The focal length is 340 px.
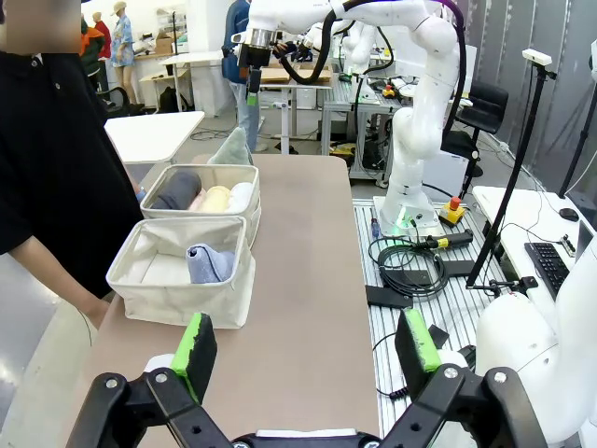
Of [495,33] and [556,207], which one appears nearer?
[556,207]

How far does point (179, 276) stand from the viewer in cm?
77.5

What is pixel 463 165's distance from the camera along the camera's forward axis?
88.41 inches

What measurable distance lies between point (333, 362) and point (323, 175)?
706 mm

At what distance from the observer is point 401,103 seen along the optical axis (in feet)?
7.525

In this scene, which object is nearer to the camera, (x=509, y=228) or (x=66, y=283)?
(x=66, y=283)

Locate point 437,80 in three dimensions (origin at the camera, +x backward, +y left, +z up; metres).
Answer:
(-0.831, -0.391, 0.413)

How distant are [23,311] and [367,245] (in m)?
1.980

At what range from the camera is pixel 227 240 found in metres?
0.793

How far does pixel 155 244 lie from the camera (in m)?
0.800

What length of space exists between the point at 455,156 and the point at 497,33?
245.0 centimetres

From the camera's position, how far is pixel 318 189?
1.087 meters

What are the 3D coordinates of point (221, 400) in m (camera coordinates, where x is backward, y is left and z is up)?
(-0.550, 0.138, -0.313)

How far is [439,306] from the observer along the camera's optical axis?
2.942 feet

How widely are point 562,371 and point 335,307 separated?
494mm

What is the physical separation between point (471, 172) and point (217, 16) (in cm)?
307.2

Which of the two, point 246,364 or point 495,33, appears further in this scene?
point 495,33

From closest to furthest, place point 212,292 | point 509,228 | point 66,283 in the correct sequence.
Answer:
point 212,292 → point 66,283 → point 509,228

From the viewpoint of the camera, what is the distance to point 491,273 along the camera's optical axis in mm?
990

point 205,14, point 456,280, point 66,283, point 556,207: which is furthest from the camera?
point 205,14

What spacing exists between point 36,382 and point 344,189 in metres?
1.843

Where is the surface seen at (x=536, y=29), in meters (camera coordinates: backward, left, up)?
(-2.434, -2.496, 2.075)

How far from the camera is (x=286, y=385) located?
58.1cm
